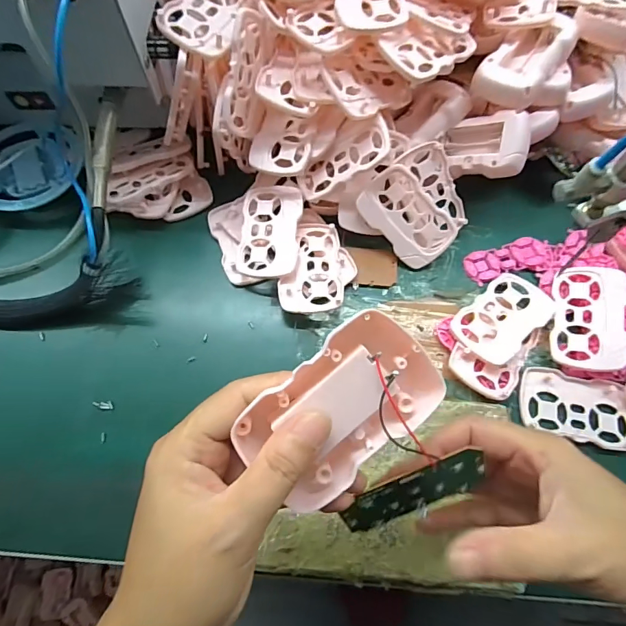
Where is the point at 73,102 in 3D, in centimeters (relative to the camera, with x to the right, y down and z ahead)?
(-17.5, -15.4, 30.2)

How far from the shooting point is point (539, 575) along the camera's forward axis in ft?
0.566

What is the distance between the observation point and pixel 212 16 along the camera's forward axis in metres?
0.322

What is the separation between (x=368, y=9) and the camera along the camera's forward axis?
1.033 feet

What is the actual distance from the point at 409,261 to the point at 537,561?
0.254 metres

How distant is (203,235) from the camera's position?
390 millimetres

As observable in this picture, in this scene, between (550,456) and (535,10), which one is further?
(535,10)

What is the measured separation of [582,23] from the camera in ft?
1.102

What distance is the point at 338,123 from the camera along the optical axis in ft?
1.167

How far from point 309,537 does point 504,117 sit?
1.183 ft

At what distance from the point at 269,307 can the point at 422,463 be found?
208 millimetres

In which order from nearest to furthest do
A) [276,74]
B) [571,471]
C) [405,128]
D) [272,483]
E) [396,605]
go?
[272,483] → [571,471] → [276,74] → [405,128] → [396,605]

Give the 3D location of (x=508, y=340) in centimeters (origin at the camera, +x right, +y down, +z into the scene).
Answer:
(16.1, 2.2, 34.0)

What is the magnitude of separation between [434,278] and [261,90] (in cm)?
21.7

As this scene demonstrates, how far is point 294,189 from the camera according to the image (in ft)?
1.232

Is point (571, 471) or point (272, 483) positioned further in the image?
point (571, 471)

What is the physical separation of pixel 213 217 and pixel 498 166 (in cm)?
25.8

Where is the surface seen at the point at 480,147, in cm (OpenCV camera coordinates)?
(14.9, -14.8, 36.9)

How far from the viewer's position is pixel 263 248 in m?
0.364

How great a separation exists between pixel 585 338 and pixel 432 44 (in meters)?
0.270

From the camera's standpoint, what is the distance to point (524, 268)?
38.0 cm

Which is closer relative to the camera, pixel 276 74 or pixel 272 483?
pixel 272 483

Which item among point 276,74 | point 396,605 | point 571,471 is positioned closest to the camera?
point 571,471
